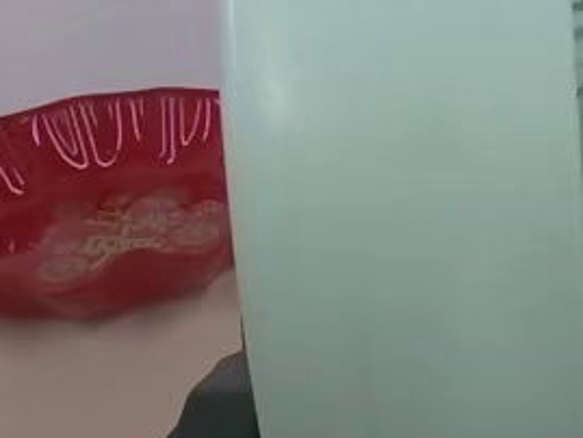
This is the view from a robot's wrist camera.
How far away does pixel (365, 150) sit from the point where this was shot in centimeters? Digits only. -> 6.3
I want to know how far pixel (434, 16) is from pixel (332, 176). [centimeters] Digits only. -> 1.4
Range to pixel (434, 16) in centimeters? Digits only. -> 6.4
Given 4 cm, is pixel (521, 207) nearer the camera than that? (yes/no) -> no
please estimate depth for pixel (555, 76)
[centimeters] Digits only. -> 6.1
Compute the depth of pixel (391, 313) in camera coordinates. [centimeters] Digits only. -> 6.2
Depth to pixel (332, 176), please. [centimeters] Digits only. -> 6.3
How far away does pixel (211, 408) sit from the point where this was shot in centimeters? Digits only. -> 7.3
